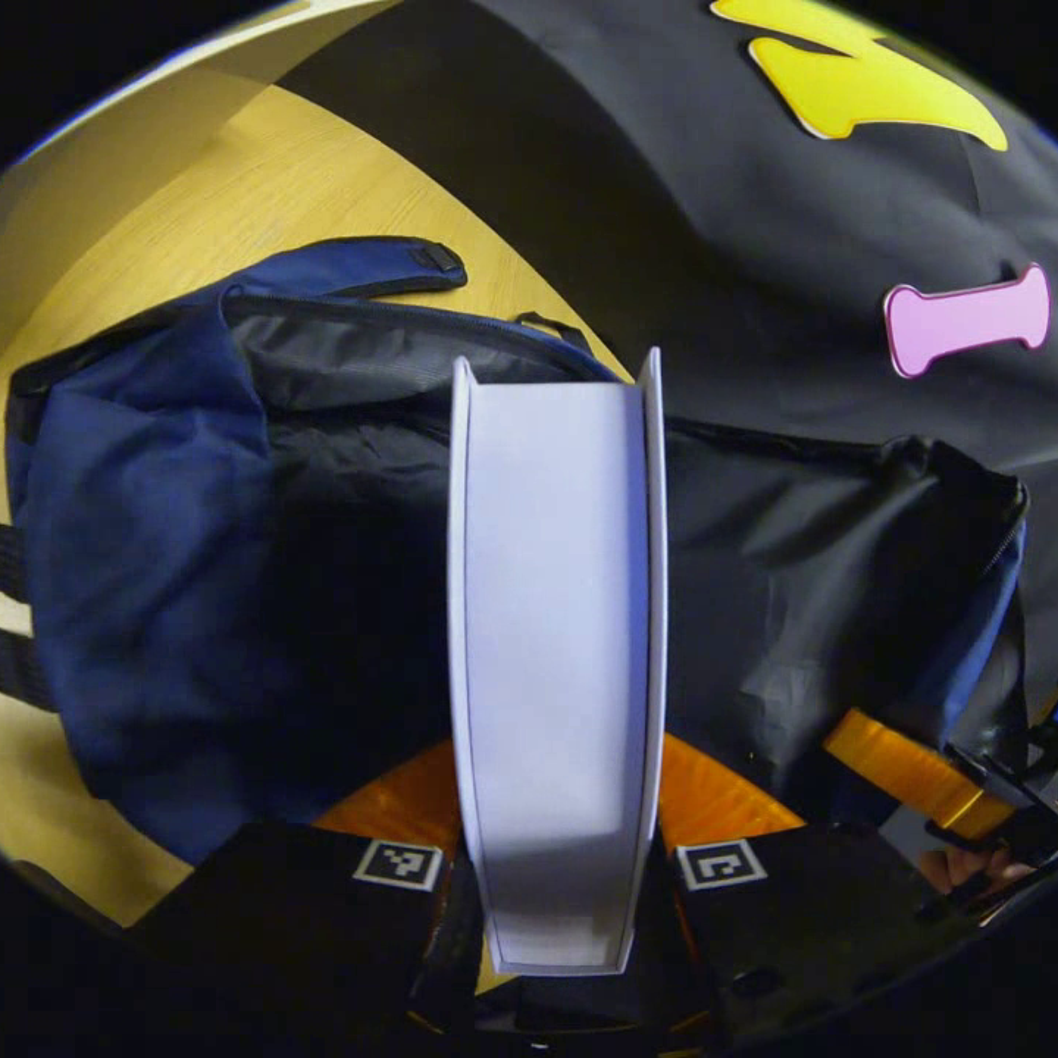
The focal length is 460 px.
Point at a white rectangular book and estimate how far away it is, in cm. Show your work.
Position in the image: (557, 647)
Opposite edges: (450, 662), (666, 662)
Apparent size = 666 − 450 = 216 px
Real size ≈ 4.3 cm
Depth = focal length × real size ÷ apparent size = 460 × 4.3 ÷ 216 = 9.2 cm
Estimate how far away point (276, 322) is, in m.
0.129
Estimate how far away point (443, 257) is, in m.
0.282
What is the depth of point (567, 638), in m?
0.088
